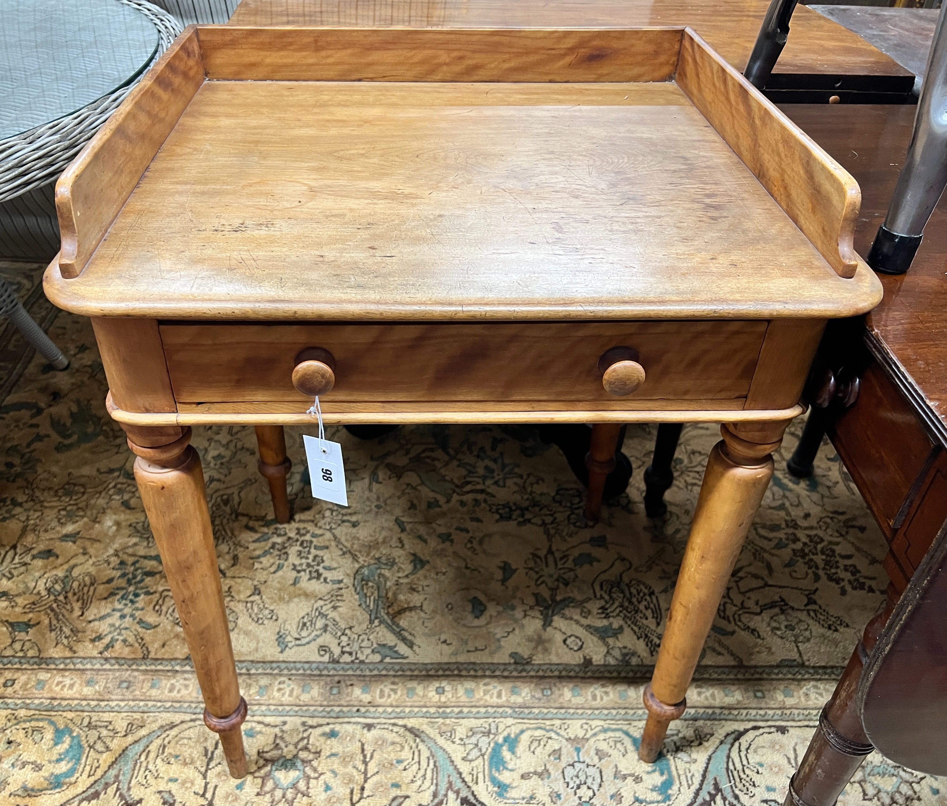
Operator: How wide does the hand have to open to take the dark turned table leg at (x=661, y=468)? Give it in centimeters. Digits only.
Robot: 4.3
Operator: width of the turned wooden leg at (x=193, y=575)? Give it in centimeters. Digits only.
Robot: 5.3
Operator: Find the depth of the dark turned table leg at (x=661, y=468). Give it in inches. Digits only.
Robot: 70.7
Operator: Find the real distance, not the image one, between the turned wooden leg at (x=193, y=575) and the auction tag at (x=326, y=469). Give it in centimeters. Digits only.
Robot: 20.1
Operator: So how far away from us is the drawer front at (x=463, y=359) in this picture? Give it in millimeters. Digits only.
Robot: 1069
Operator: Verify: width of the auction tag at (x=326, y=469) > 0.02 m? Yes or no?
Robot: Yes
